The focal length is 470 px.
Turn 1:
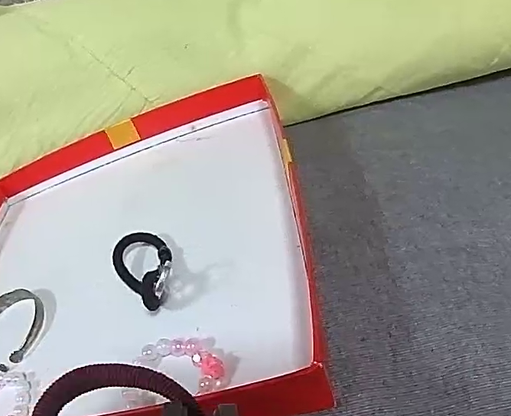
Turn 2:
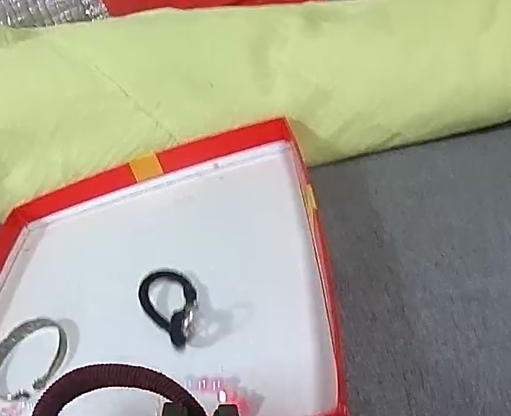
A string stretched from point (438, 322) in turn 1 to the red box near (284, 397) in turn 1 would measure 3.1 in.
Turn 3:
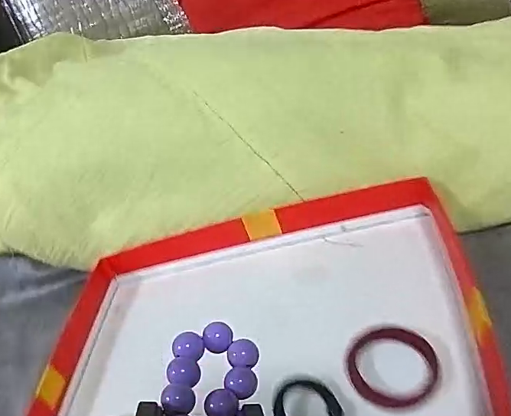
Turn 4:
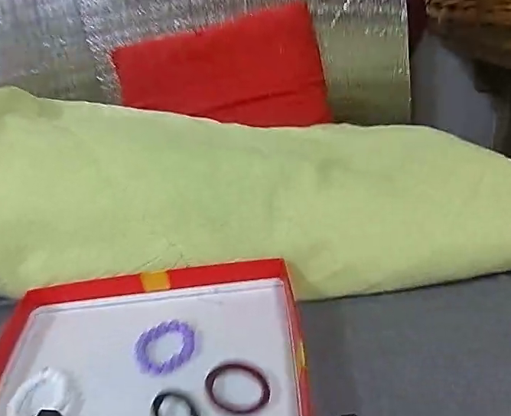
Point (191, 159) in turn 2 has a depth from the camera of 15.3 in.
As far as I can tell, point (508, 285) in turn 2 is 9.0 in from the camera.
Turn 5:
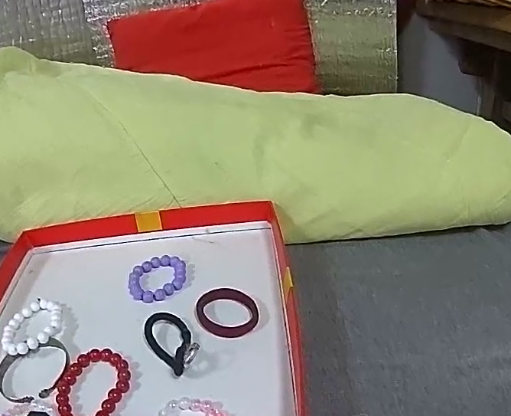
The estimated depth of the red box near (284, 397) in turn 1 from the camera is 6.2 in.
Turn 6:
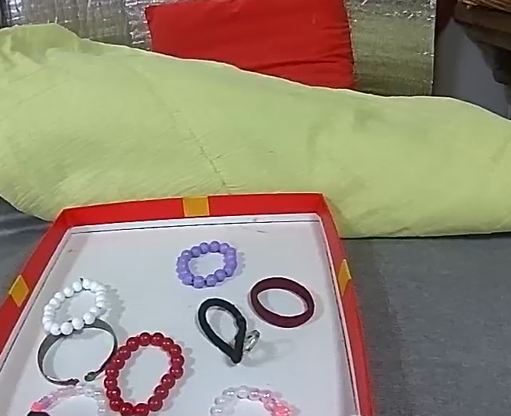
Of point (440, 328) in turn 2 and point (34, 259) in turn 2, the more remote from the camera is point (34, 259) in turn 2.
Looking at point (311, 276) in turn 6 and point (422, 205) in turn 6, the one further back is point (422, 205) in turn 6.
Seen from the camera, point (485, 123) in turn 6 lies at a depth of 19.2 in.
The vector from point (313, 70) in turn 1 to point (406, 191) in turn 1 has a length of 5.2 in.
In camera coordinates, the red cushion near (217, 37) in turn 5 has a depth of 35.9 in.
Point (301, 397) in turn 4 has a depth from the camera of 11.8 in.
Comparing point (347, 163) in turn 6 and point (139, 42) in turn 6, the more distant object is point (139, 42) in turn 6.
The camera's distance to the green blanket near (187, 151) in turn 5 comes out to 18.2 in.
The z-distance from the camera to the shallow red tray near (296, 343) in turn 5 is 11.4 in.
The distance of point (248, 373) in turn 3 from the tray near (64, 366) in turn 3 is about 8.6 in.
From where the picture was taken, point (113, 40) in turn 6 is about 38.8 in away.
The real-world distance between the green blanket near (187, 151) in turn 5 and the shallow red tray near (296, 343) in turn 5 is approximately 9.5 in.
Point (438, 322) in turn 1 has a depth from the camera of 7.5 in.
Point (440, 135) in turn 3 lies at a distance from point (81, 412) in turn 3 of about 12.0 in.
